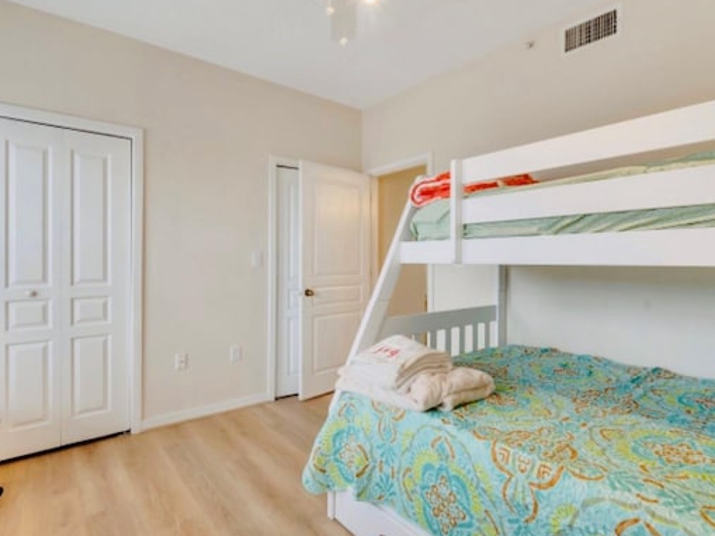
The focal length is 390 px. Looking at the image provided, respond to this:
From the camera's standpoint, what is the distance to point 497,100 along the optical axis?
2.62 m

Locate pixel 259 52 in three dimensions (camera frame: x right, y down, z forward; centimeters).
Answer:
(-68, -152, 280)

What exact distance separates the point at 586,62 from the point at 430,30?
96 centimetres

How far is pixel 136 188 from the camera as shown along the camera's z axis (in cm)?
272

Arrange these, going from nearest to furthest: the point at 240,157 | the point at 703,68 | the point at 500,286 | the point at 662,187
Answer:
the point at 662,187, the point at 703,68, the point at 500,286, the point at 240,157

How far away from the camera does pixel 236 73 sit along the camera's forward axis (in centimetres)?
310

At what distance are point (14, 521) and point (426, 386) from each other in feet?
6.35

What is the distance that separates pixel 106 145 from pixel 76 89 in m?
0.35

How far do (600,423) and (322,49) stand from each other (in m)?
2.71

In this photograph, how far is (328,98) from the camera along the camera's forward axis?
11.8ft

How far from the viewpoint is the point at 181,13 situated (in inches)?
93.3

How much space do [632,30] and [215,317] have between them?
10.5 ft

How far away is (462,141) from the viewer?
2869 mm

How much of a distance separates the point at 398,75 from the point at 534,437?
110 inches

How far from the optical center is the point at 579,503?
0.91m

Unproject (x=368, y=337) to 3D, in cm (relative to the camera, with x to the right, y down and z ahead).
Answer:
(6, 33, 187)

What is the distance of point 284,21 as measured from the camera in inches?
94.4

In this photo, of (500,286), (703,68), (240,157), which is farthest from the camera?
(240,157)

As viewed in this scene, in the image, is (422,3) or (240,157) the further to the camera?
(240,157)

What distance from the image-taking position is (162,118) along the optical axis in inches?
111

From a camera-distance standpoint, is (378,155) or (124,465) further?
(378,155)

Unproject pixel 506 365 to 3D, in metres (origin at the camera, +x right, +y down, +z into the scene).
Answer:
(0.78, 0.50, 1.99)

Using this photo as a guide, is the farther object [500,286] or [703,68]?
[500,286]
